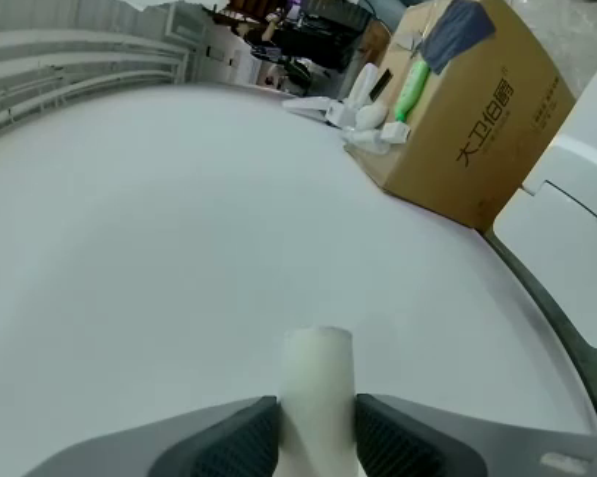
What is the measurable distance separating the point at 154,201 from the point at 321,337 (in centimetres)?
40.2

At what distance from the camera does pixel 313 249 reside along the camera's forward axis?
35.4 centimetres

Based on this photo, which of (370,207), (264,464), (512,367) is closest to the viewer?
(264,464)

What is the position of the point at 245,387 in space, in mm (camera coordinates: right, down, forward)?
(-51, 130, 166)

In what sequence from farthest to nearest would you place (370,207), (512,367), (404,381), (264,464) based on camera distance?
(370,207) → (512,367) → (404,381) → (264,464)

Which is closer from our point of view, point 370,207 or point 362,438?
point 362,438

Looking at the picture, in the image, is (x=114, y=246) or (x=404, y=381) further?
(x=114, y=246)

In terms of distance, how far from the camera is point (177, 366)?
170mm

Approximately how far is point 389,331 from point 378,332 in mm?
19

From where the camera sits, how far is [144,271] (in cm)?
25.2

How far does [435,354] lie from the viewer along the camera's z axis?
0.745 feet

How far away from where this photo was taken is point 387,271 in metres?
0.348

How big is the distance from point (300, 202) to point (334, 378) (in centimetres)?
39.9

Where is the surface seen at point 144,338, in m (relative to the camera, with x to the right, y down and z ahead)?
(-0.157, 0.092, 0.184)

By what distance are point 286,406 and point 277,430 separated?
0.016 m

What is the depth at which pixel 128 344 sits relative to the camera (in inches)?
6.86

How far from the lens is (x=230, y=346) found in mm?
199

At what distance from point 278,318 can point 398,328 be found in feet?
0.516

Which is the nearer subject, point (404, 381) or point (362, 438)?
point (362, 438)

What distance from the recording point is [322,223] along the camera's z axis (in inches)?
16.78

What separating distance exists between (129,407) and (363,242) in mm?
403

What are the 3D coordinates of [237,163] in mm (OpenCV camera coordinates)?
(-153, -193, 561)

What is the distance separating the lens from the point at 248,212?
399mm
